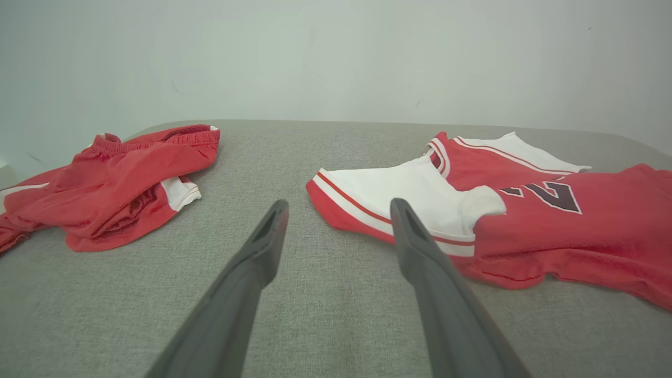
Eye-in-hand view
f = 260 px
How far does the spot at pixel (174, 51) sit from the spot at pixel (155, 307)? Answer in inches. Around 24.1 in.
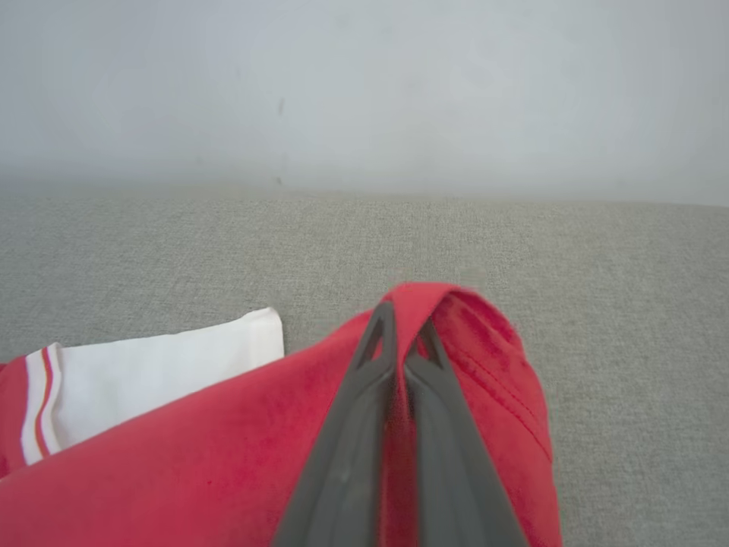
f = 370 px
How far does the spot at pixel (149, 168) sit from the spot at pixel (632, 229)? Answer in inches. Around 21.3 in.
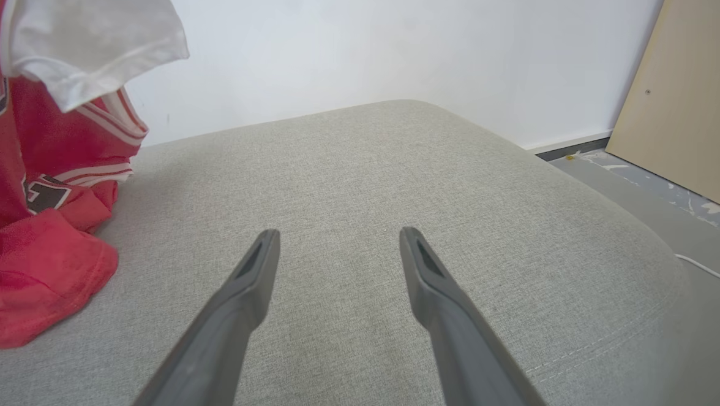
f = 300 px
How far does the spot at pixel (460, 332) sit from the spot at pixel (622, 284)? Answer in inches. Around 9.2 in.
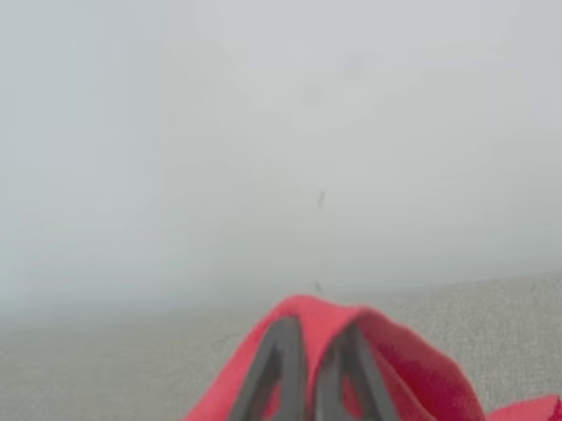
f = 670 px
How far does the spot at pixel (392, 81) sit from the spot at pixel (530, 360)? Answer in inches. Around 9.8 in.
